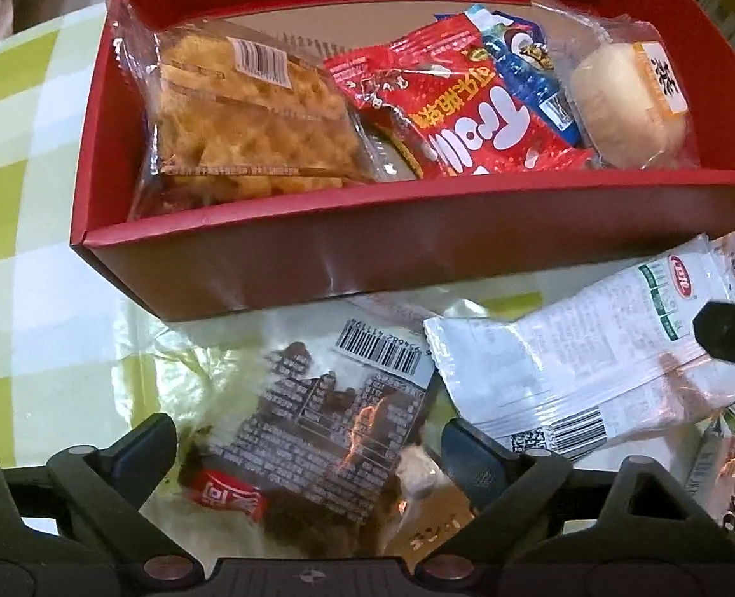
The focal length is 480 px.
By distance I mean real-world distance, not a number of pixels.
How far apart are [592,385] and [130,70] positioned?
181 mm

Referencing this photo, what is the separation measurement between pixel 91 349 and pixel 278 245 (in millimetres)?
97

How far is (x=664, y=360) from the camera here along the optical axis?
0.153 metres

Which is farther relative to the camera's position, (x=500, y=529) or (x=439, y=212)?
(x=439, y=212)

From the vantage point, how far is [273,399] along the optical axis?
149 millimetres

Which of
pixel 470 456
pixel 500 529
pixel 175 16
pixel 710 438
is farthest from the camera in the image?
pixel 175 16

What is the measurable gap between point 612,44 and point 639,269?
0.094 m

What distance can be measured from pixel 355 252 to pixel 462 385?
5.4 cm

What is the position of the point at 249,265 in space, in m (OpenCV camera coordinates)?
(-0.034, -0.010, 0.132)

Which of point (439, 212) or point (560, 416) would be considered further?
point (560, 416)

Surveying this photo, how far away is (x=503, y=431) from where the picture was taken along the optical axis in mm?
145

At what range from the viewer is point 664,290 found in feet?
0.526

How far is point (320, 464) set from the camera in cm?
14.0

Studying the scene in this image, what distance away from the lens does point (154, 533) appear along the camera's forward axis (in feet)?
0.206

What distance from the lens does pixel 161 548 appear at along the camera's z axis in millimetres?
60

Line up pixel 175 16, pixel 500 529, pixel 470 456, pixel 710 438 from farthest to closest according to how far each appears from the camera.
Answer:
pixel 175 16 > pixel 710 438 > pixel 470 456 > pixel 500 529

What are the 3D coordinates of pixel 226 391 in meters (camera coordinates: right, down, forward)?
(-0.048, 0.032, 0.155)

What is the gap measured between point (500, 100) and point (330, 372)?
125 mm

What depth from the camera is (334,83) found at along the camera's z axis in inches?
6.94

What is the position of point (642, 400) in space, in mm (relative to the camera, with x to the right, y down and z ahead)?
(101, 35, 148)

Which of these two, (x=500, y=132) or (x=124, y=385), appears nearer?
(x=124, y=385)

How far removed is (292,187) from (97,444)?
0.117 meters

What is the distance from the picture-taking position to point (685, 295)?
161 millimetres
